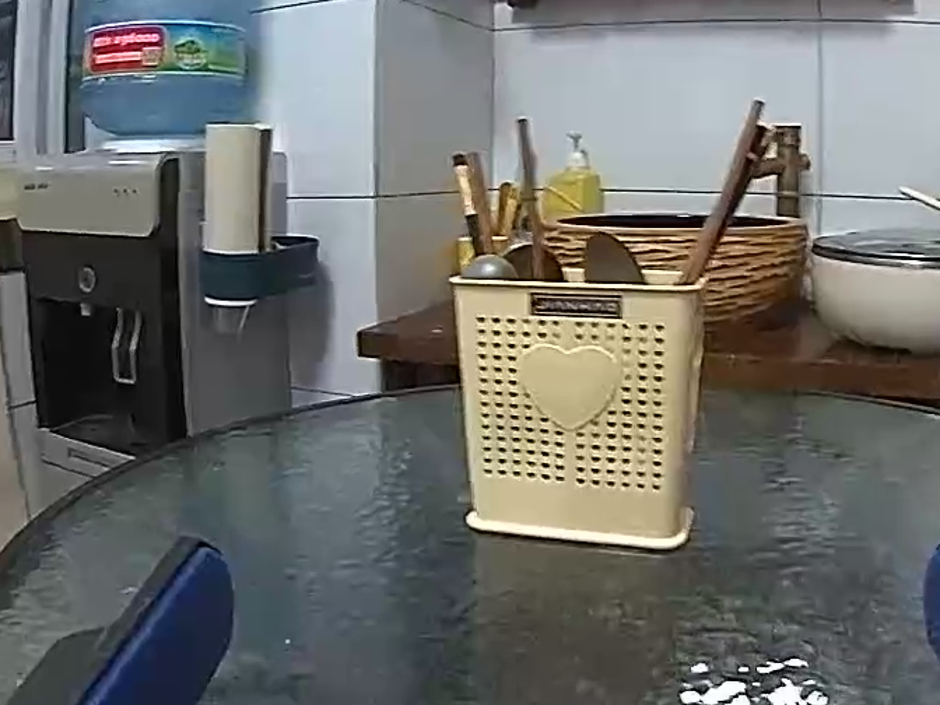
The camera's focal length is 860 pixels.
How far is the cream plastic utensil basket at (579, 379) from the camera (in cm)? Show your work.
True size ≈ 13.6 cm
Edge pixels: (463, 413), (694, 413)
Size in the image = 694 - 463 = 231 px
Distance from the camera = focal length * true size / size in the image = 860 * 13.6 / 231 = 50.6 cm
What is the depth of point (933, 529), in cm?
49.8
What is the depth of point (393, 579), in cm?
45.1
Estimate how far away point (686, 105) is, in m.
1.464
